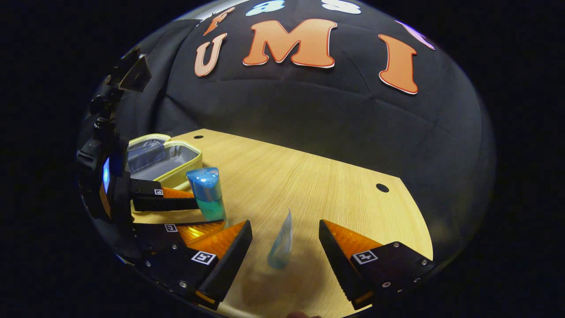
**Question:** The point at [215, 140] is less than 30 centimeters from camera, true?
**Answer:** no

**Question:** Find the depth of the point at [205, 177]. Answer in cm.
**Answer:** approximately 15.1 centimeters

**Question:** What distance is the point at [297, 197] from the camera at (cm)?
**Answer:** approximately 33.3 centimeters

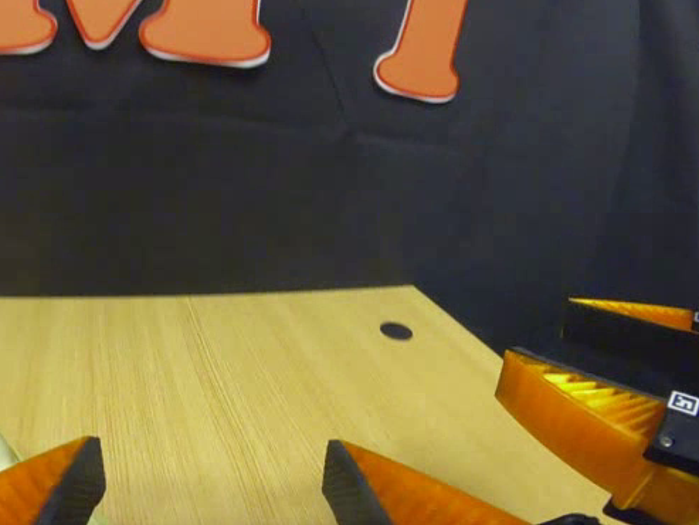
**Question:** The point at [358, 514] is less than 7 centimeters from camera, true?
**Answer:** no

**Question:** Find the depth of the point at [3, 494]. Answer in cm.
**Answer:** approximately 8.3 centimeters

**Question:** What distance is the point at [57, 487] from the camera at (cm)?
**Answer:** approximately 9.6 centimeters

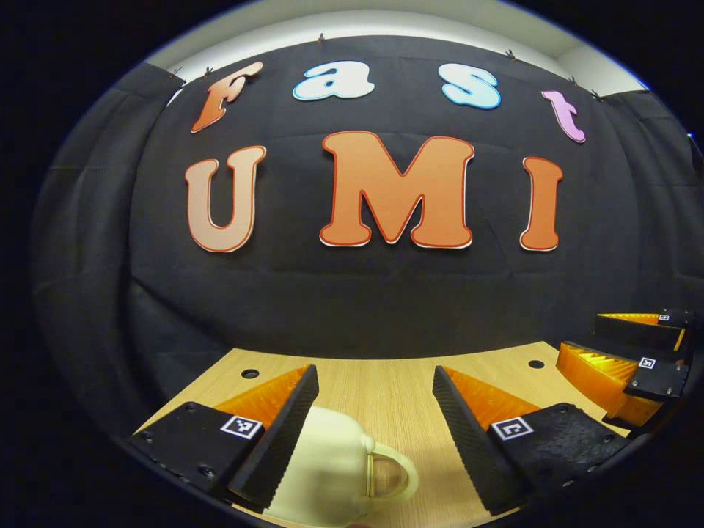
**Question:** The wooden table at [386, 389] is less than 90 centimeters from camera, true?
**Answer:** yes

**Question:** Find the depth of the point at [299, 188]. Answer in cm.
**Answer:** approximately 52.6 centimeters

**Question:** What distance is the point at [284, 107] from the camera at (cm)?
**Answer:** approximately 46.7 centimeters

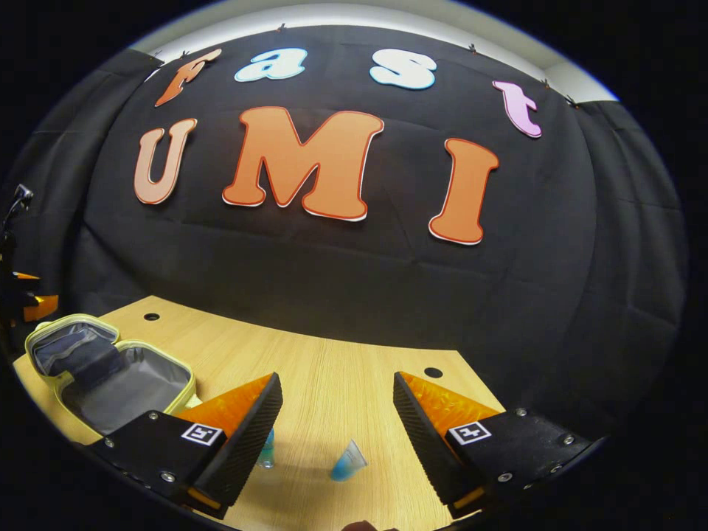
**Question:** The point at [363, 347] is less than 40 centimeters from camera, true?
**Answer:** no

**Question:** Find the depth of the point at [177, 425]. Answer in cm.
**Answer:** approximately 5.3 centimeters

**Question:** What distance is the point at [514, 292] from the camera at (cm)?
**Answer:** approximately 60.5 centimeters

